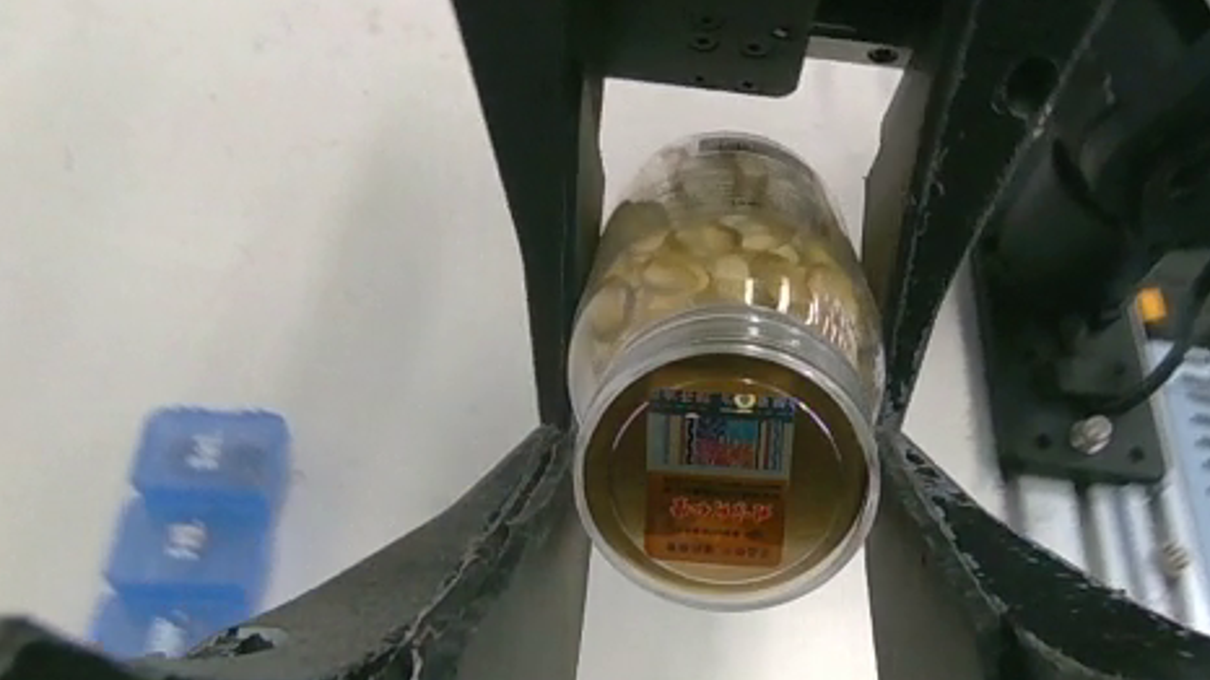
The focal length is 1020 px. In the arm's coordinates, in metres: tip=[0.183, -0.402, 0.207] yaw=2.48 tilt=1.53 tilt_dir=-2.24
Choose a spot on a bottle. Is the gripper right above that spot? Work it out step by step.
Bottle: pixel (723, 338)
Spot straight below the gripper: (728, 452)
Offset right in the image ≈ -0.005 m
Offset up in the image ≈ 0.002 m
Image right, in the arm's axes = (cos(yaw), sin(yaw)) = (cos(2.48), sin(2.48)) = (-0.789, 0.614)
Image up, in the arm's axes = (-sin(yaw), cos(yaw)) = (-0.614, -0.789)
Move = offset right × image right + offset up × image up = -0.005 × (-0.789, 0.614) + 0.002 × (-0.614, -0.789) = (0.003, -0.005) m
New position = tip + move = (0.183, -0.402) + (0.003, -0.005) = (0.186, -0.407) m
Length of the move = √(0.003² + (-0.005)²) = 0.006 m
Lined up (within 0.02 m)? 0.006 < 0.02, so yes
